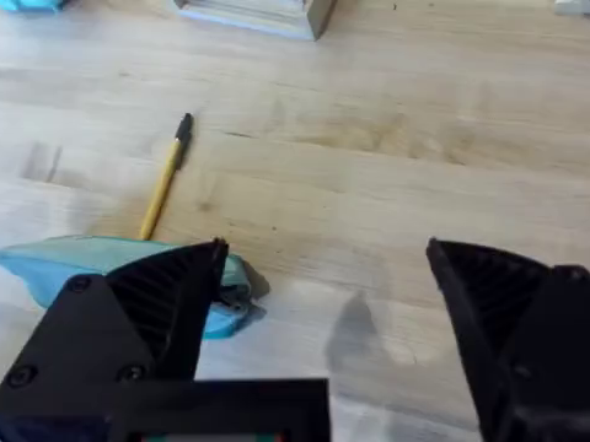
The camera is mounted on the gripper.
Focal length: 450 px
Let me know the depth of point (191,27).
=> 543 mm
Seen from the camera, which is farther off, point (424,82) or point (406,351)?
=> Point (424,82)
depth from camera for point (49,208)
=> 524 mm
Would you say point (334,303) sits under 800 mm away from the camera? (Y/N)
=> Y
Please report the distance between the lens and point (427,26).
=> 462 mm
